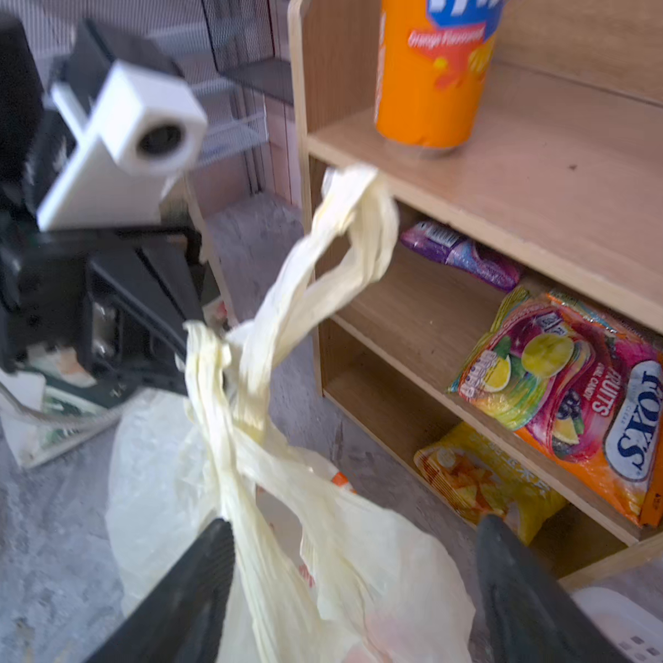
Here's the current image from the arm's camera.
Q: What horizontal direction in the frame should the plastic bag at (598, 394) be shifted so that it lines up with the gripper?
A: left
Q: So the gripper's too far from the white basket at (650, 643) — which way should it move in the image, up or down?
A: down
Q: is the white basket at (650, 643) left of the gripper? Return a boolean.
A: false
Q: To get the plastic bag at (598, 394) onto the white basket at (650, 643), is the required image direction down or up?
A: down
